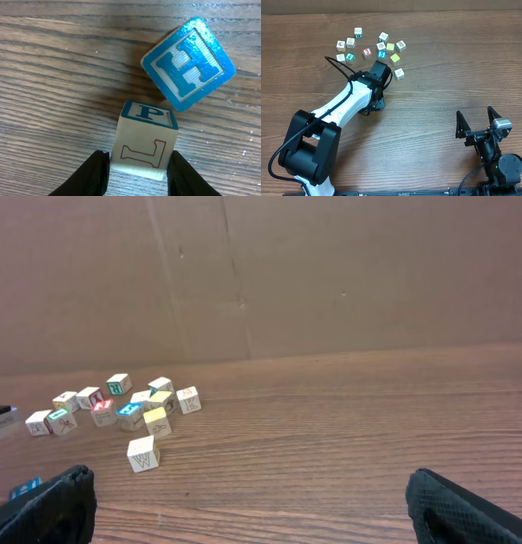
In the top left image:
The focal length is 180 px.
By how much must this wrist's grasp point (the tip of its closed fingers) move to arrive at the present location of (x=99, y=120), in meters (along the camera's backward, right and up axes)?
(-0.024, -0.021, 0.019)

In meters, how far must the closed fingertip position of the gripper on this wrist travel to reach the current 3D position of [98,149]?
0.037

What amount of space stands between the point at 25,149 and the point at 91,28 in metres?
0.101

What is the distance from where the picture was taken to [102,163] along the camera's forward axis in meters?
0.087

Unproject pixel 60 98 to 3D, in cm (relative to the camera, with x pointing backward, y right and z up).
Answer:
(-11.8, -4.6, -0.1)

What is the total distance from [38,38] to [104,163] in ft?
0.276

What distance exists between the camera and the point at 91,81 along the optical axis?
11.2cm

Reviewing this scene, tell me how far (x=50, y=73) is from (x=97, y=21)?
0.045 metres

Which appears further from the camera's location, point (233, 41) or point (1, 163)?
point (1, 163)

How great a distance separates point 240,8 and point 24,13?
122mm

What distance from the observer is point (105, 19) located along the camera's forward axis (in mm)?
101

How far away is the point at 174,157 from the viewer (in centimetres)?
8.3

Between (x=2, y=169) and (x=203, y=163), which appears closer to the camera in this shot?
(x=203, y=163)

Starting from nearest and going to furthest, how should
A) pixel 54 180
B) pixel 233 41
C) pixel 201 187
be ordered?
pixel 201 187 → pixel 233 41 → pixel 54 180

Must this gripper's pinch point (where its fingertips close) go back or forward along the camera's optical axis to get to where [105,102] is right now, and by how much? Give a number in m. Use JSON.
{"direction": "forward", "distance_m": 0.019}

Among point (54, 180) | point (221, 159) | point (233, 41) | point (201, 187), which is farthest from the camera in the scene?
point (54, 180)

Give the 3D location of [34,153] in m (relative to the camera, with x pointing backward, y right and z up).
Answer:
(-0.132, -0.072, -0.042)

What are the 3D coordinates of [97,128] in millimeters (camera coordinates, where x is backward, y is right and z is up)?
(-120, -22, -21)

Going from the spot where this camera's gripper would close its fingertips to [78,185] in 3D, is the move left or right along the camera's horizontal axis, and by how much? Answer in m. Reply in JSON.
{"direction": "left", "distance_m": 0.019}

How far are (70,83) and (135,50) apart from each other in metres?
0.046

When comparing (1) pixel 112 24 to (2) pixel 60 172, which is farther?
(2) pixel 60 172

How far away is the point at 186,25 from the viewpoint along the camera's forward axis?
70mm

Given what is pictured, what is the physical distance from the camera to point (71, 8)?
4.00 inches

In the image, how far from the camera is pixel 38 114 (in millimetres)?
122

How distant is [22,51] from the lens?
0.112 metres

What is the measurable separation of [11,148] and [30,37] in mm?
84

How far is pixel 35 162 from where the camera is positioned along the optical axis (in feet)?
0.440
